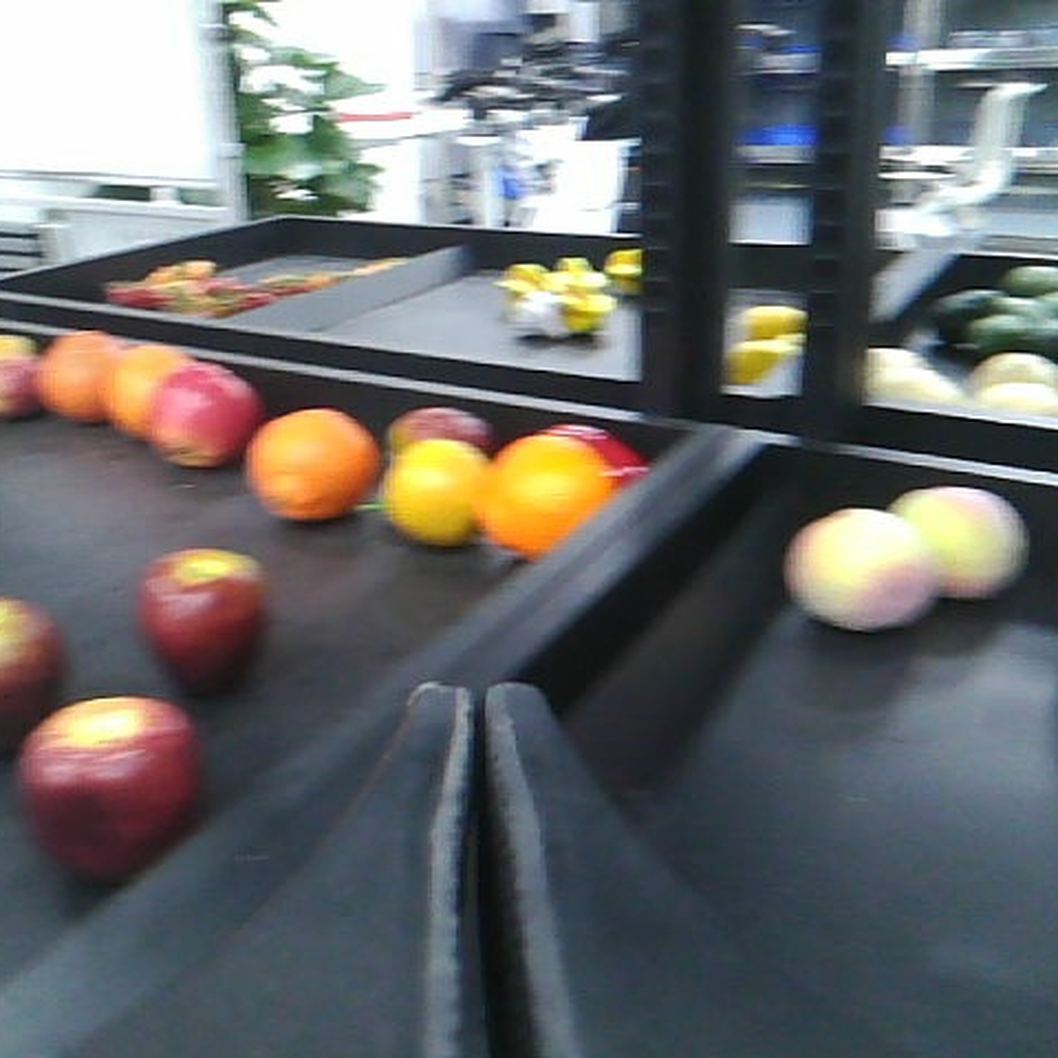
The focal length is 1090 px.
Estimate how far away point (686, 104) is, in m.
0.827
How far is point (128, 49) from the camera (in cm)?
200.4
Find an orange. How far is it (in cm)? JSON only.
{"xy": [311, 461], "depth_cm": 86.2}
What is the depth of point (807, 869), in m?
0.504
